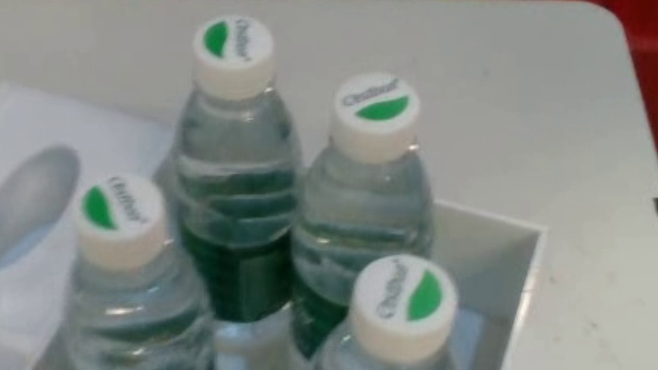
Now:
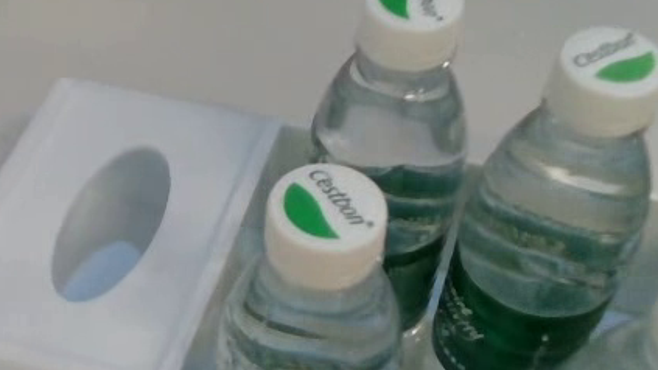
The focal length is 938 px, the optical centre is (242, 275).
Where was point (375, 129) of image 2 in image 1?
[215, 144]
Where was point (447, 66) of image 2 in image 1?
[271, 94]
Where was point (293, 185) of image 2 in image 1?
[93, 188]
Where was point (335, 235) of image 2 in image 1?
[116, 228]
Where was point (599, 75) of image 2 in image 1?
[359, 113]
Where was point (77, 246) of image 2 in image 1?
[7, 226]
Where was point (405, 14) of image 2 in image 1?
[221, 55]
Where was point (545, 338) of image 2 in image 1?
hidden
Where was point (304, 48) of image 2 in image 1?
hidden
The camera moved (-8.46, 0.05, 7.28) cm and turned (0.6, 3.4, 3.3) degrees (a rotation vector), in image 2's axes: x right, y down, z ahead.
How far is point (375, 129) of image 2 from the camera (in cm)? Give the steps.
In image 1: (215, 144)
Lens distortion: small
Without the rotation = (215, 144) rotated by (-0.6, -3.4, -3.3) degrees = (152, 157)
Shift in x = 152 - 375 = -223 px
Pixels from centre = 152 - 242 = -90 px
Depth = (focal length × move right - pixels from centre × move ahead) / shift = (938 × (-8.46) - (-90) × 7.28) / (-223) = (-7935.48 - (-655.2)) / (-223) = -7280.28 / (-223) = 32.6 cm
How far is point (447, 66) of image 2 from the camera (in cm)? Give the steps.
In image 1: (271, 94)
Lens distortion: small
Without the rotation = (271, 94) rotated by (-0.6, -3.4, -3.3) degrees = (205, 104)
Shift in x = 205 - 447 = -242 px
Pixels from centre = 205 - 242 = -37 px
Depth = (focal length × move right - pixels from centre × move ahead) / shift = (938 × (-8.46) - (-37) × 7.28) / (-242) = (-7935.48 - (-269.36)) / (-242) = -7666.12 / (-242) = 31.7 cm
